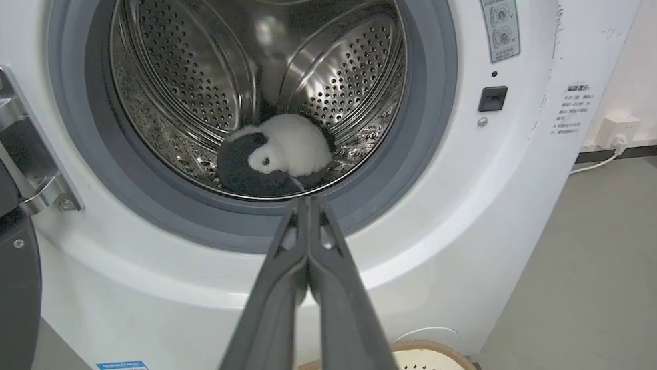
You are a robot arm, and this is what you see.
Q1. depth from camera for the point at (373, 225)
[cm]
A1. 37.6 cm

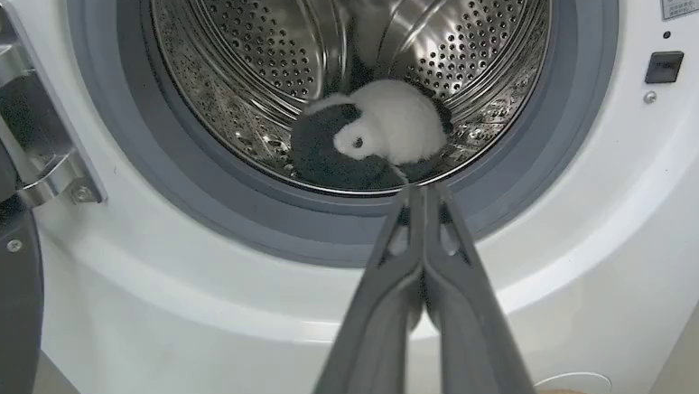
Q2. depth from camera for the plush laundry at (388, 130)
[cm]
A2. 54.6 cm

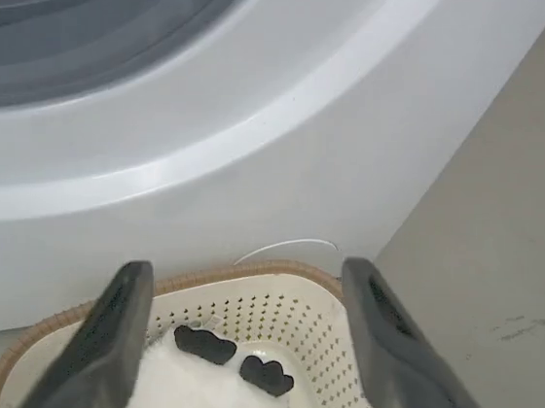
Q3. depth from camera for the point at (326, 288)
[cm]
A3. 40.1 cm

